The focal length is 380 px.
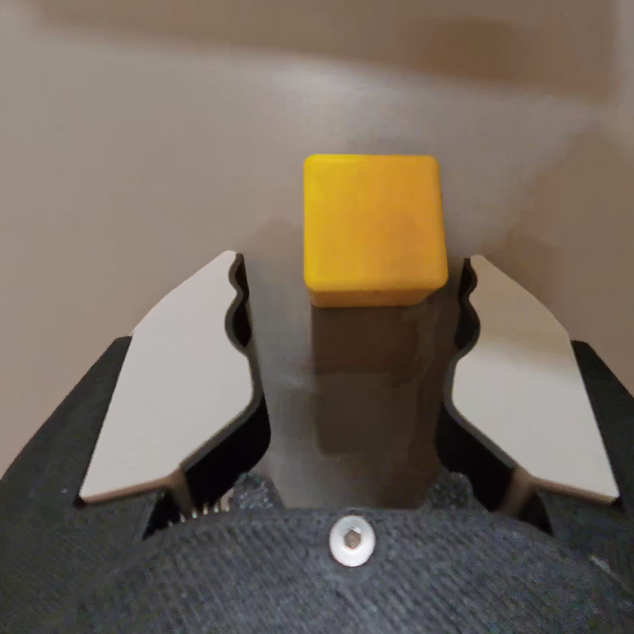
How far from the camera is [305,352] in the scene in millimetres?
146

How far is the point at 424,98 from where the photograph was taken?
155 mm

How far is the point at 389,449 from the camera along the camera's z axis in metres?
0.14

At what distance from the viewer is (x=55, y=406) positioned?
0.487 feet

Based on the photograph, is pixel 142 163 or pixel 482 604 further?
pixel 142 163

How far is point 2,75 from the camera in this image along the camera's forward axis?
0.16 metres

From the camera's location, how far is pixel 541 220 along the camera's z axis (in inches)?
5.78

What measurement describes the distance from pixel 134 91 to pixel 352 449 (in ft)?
0.55

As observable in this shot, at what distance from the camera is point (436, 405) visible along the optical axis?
0.14 metres

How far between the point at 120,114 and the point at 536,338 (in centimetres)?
17.5

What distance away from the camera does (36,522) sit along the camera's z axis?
0.06m

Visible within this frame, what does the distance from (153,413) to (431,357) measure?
3.93 inches

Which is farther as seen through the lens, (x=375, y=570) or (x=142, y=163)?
(x=142, y=163)

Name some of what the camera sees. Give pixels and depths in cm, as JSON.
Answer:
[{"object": "grey table", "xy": [150, 119], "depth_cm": 15.9}, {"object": "yellow cube", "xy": [374, 228], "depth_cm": 10.6}]

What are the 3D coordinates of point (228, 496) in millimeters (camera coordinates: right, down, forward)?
(-15, 33, 78)

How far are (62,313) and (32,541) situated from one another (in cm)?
11.0

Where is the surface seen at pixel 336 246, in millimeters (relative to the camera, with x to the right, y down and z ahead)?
(6, -20, 106)
